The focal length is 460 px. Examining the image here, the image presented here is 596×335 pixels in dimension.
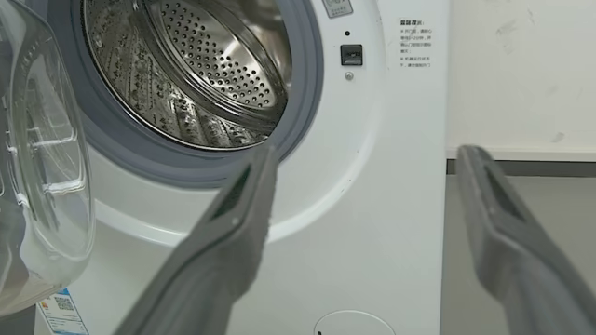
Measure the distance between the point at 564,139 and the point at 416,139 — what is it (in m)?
0.727

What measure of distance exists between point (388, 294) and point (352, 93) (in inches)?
10.51

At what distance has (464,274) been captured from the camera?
2.699 feet

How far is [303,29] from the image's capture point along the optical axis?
458 mm

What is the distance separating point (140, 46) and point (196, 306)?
86.6 cm

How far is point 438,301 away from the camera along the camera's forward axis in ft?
1.876

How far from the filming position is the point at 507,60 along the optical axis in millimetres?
948

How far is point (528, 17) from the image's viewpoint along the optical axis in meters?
0.894

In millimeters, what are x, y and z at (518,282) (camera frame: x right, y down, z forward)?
(38, 20, 77)

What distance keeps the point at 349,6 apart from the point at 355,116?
116 mm

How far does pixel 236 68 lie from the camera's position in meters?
0.905

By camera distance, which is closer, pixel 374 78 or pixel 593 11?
pixel 374 78

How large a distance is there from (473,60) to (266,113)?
18.39 inches

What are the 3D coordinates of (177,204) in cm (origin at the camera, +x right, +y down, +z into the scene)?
(-15.2, 4.5, 61.2)

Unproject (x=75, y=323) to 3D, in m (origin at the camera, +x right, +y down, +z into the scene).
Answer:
(-0.339, 0.238, 0.766)

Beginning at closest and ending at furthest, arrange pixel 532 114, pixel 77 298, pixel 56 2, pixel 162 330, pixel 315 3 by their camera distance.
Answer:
pixel 162 330 → pixel 315 3 → pixel 56 2 → pixel 77 298 → pixel 532 114

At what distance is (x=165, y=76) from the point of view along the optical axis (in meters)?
0.891

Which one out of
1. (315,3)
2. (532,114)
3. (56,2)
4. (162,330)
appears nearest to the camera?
(162,330)

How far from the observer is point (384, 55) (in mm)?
439

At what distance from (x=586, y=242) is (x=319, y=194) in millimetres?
627

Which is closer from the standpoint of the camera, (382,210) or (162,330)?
(162,330)

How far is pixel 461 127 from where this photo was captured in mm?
1051

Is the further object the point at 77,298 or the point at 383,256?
the point at 77,298
